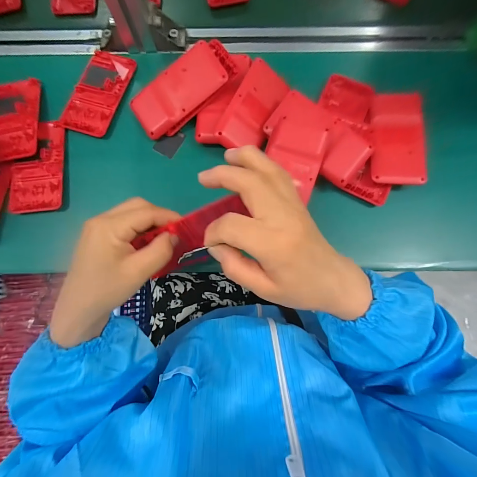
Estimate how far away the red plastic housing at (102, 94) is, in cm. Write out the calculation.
Endpoints: (116, 55), (79, 133)
True span ~ 11.3 cm
Span in the image = sqrt((116 - 79)**2 + (133 - 55)**2) = 86 px
Focal length ~ 270 px
Distance = focal length * true span / span in the image = 270 * 11.3 / 86 = 35.5 cm
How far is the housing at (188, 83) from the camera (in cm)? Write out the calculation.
Endpoints: (141, 126), (226, 50)
True span ~ 14.1 cm
Span in the image = sqrt((226 - 141)**2 + (126 - 50)**2) = 114 px
Distance = focal length * true span / span in the image = 270 * 14.1 / 114 = 33.4 cm
